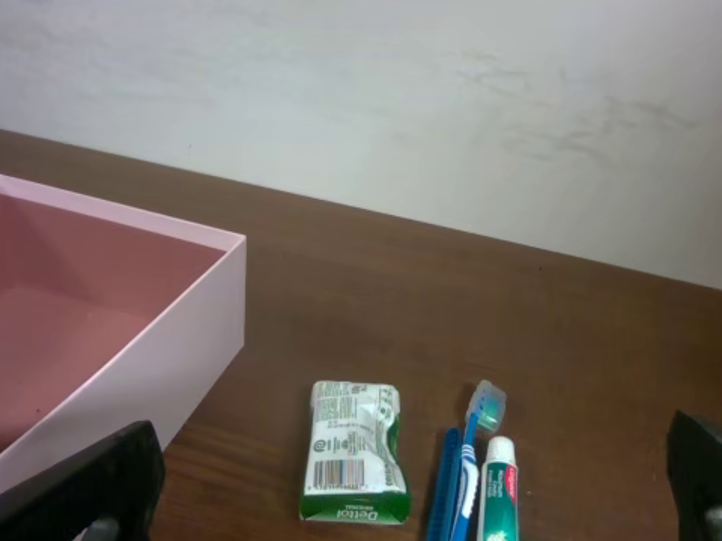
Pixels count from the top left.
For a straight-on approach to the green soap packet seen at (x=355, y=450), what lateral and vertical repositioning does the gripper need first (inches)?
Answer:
0.9 to the left, 4.9 down
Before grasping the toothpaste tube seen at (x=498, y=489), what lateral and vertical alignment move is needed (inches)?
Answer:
2.2 to the right, 6.0 down
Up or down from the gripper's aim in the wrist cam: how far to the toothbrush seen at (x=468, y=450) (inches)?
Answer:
6.2 down
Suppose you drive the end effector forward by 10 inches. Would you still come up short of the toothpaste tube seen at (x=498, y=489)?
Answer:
No.
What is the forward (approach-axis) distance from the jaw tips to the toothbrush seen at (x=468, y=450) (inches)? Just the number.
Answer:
6.2
